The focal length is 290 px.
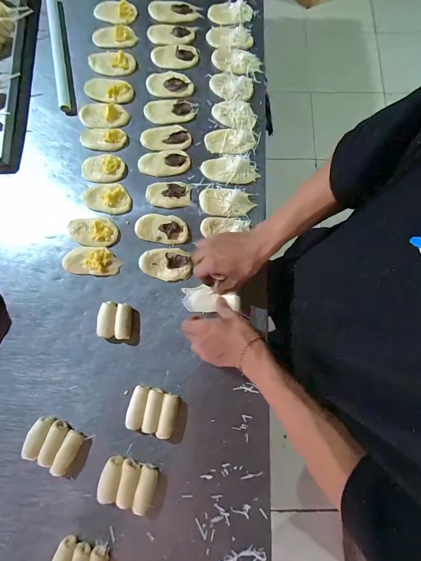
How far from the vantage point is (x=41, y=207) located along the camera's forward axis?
558 mm

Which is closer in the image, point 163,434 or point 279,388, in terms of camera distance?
point 279,388

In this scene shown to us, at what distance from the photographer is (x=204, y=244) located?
1.586 feet

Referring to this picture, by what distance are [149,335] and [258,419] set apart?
237 mm

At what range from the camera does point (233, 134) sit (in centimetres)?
57.5

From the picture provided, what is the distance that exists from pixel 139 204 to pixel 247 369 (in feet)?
1.18

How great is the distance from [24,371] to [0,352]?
56mm

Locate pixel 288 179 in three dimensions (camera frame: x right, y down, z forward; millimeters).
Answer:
(394, -517, 1473)

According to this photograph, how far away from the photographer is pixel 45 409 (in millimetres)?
505

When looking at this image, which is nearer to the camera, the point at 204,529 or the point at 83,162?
the point at 204,529

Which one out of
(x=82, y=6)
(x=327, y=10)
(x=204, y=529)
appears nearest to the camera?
(x=204, y=529)

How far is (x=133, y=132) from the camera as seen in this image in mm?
586

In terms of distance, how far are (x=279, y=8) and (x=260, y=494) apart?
2.28m

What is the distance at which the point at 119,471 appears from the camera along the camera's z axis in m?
0.47

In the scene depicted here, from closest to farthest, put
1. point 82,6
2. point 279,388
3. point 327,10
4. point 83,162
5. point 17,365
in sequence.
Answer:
point 279,388 < point 17,365 < point 83,162 < point 82,6 < point 327,10

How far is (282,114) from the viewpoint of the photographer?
1510 mm

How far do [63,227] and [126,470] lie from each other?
1.428 ft

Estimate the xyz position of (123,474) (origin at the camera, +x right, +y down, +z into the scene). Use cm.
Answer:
(-13.5, 30.3, 46.4)

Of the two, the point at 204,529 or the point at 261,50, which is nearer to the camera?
the point at 204,529

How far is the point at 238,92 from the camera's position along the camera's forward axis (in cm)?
58.8

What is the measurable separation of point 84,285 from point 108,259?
6.5 cm

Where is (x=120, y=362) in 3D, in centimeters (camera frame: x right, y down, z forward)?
(-15.8, 14.3, 51.9)

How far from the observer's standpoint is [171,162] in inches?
22.40
